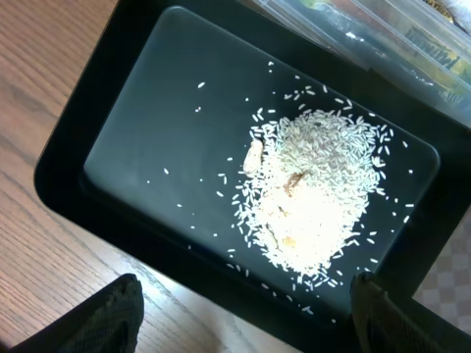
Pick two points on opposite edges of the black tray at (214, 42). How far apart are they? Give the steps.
True size ≈ 27.2 cm
Edges: (85, 69), (430, 265)
Size in the image = √((430 − 85)² + (265 − 69)²) = 397 px
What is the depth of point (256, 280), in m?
0.258
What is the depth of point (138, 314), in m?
0.096
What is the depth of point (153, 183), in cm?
25.7
